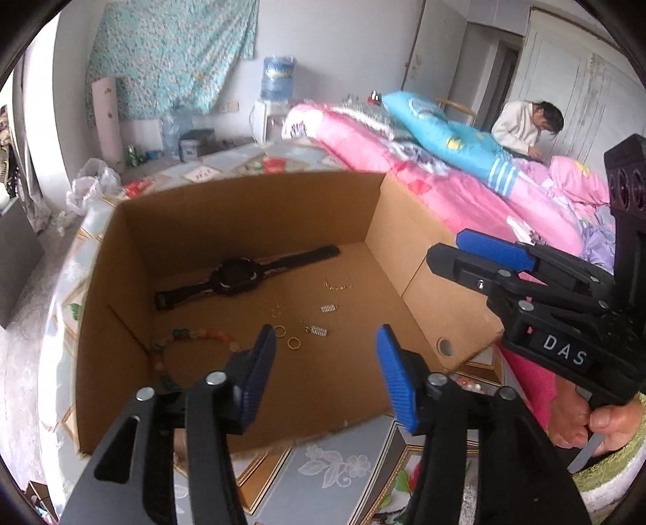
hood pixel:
Not in the image
farther from camera (pixel (472, 184) vs pixel (288, 267)):
Pixel (472, 184)
est. distance pixel (266, 64) to pixel (252, 140):
69.7 centimetres
cardboard box (x, y):
(250, 210)
